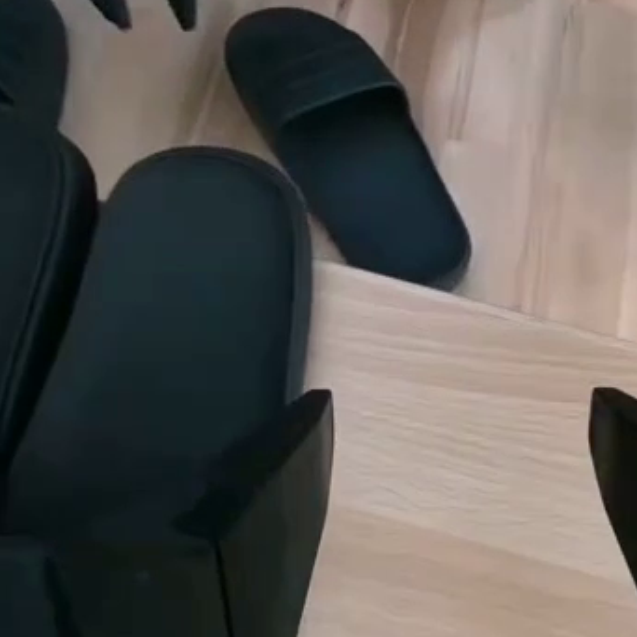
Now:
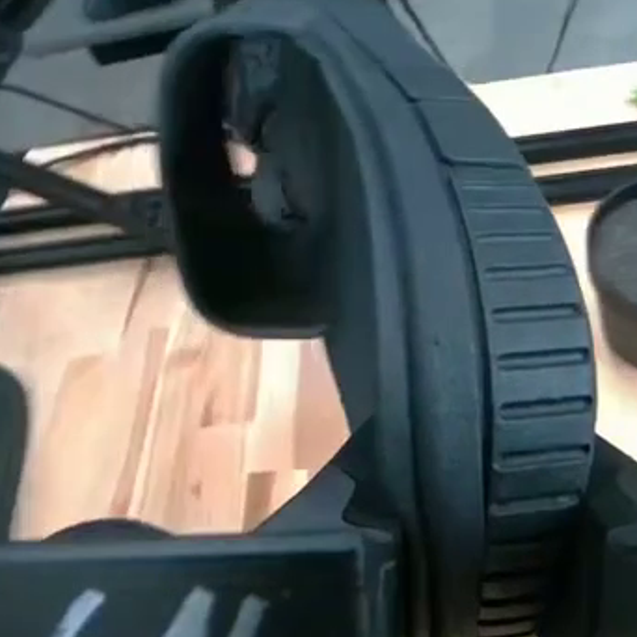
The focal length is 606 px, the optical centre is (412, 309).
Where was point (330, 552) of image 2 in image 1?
on the gripper
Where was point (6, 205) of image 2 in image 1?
out of view
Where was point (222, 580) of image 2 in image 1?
on the gripper
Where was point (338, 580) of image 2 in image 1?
on the gripper
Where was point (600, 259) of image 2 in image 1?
out of view
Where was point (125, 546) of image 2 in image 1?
on the gripper
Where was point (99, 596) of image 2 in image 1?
on the gripper
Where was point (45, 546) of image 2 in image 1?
on the gripper
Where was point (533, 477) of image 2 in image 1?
on the gripper
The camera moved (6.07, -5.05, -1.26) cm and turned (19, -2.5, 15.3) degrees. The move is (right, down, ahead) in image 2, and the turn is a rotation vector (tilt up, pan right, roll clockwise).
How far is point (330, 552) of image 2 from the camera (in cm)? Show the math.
Same point in image 1: it moves with the camera, so can't triangulate
Depth by eye ≈ 3.5 cm
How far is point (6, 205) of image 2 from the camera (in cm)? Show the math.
Same point in image 1: out of view, so can't triangulate
Depth by eye ≈ 63.3 cm
